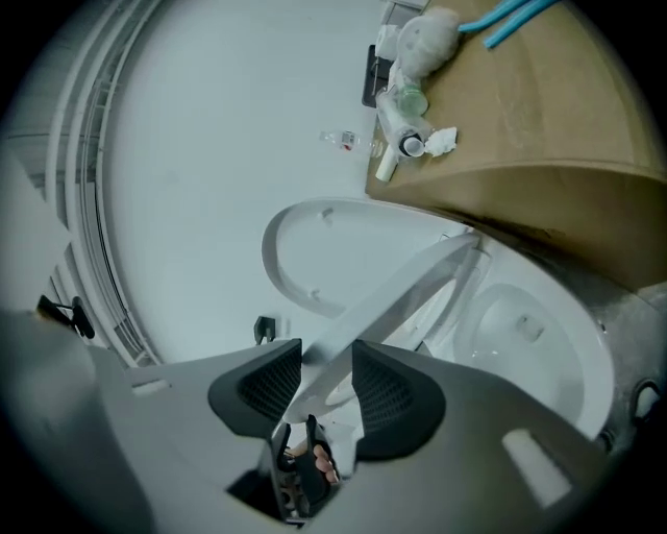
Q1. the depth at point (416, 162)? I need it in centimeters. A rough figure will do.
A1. Point (416, 162) sits about 25 cm away.

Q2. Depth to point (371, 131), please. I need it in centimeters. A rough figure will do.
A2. Roughly 50 cm from the viewpoint.

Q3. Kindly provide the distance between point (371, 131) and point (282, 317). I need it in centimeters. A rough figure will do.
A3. Looks like 98 cm.

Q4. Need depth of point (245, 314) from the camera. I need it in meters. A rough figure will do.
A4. Maybe 0.83 m.

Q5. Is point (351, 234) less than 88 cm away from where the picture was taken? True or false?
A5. true

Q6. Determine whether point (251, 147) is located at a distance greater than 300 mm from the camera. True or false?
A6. true

